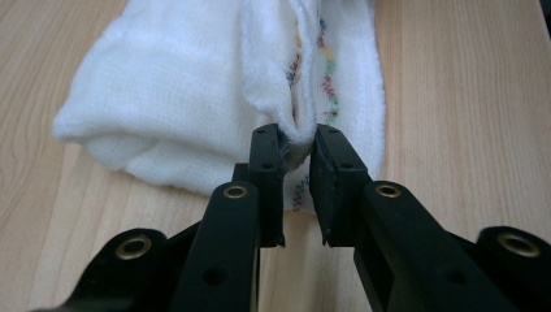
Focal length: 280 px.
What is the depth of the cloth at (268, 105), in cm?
11.6
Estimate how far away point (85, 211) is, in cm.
13.0
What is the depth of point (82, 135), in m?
0.10
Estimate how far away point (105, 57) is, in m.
0.11
